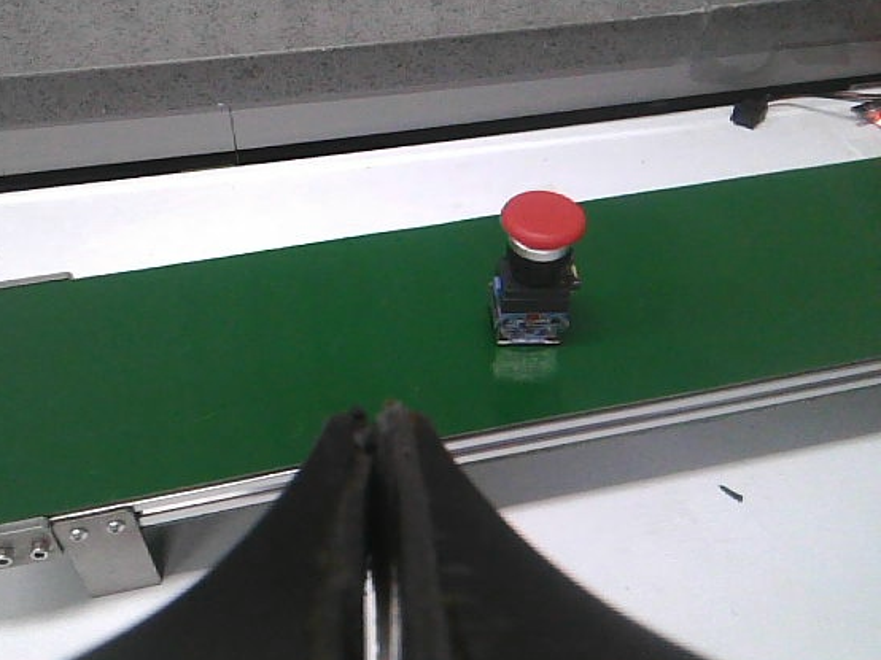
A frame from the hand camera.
In reality, the red button is 4 cm wide.
Measured in 3D, the distance from the green conveyor belt at 62,396 to the red button at 539,218 is 24 cm.
